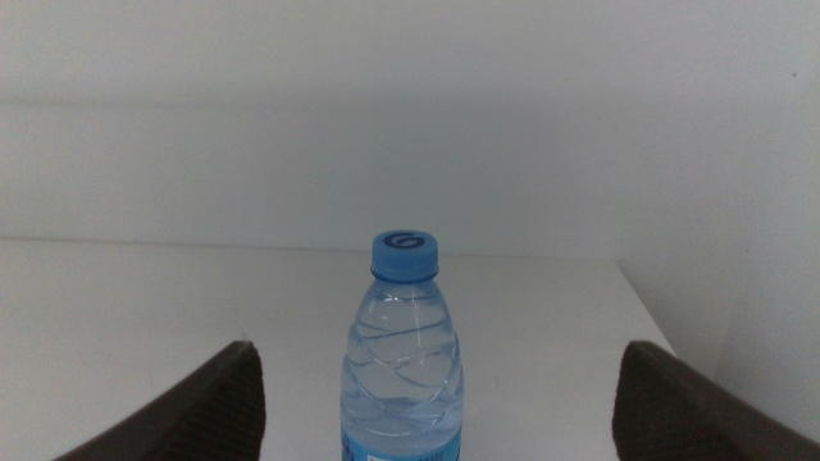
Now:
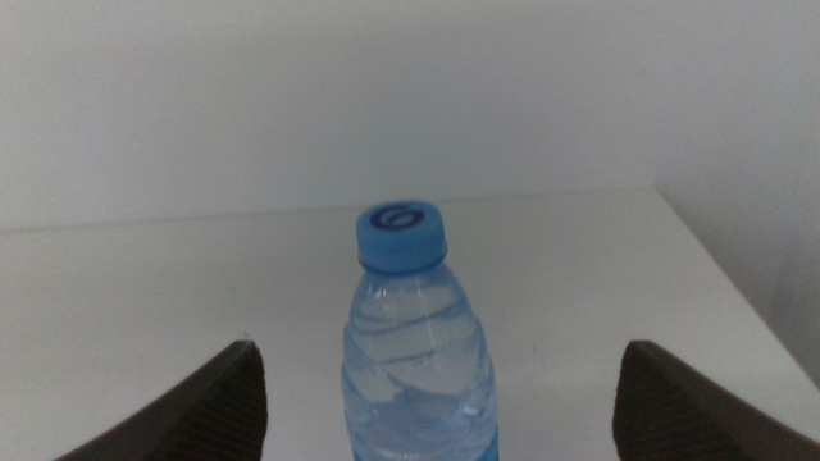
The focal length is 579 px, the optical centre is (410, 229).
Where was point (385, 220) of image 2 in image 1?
[394, 241]
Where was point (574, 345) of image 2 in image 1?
[532, 382]
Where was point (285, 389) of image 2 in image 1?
[278, 395]
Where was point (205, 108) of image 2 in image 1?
[227, 148]
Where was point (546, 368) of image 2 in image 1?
[506, 398]
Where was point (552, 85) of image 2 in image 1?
[533, 162]
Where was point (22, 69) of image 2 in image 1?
[68, 97]
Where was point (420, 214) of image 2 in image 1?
[422, 240]
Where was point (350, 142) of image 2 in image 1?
[352, 192]
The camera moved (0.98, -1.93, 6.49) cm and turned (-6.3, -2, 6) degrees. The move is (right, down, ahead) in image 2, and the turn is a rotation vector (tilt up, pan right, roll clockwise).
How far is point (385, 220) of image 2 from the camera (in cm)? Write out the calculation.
In image 1: (394, 241)
Lens distortion: small
With the camera's turn undone = (394, 241) rotated by (6.3, 2, -6) degrees = (412, 178)
Disparity in y = 178 − 220 = -42 px
Pixels from centre = 178 − 229 = -51 px
Depth = (focal length × move down − pixels from centre × move ahead) / disparity = (579 × (-1.93) − (-51) × 6.49) / (-42) = (-1117.47 − (-330.99)) / (-42) = -786.48 / (-42) = 18.7 cm
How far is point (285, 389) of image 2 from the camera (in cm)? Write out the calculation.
In image 1: (278, 395)
Lens distortion: small
With the camera's turn undone = (278, 395) rotated by (6.3, 2, -6) degrees = (316, 338)
Disparity in y = 338 − 389 = -51 px
Pixels from centre = 338 − 229 = 109 px
Depth = (focal length × move down − pixels from centre × move ahead) / disparity = (579 × (-1.93) − 109 × 6.49) / (-51) = (-1117.47 − 707.41) / (-51) = -1824.88 / (-51) = 35.8 cm
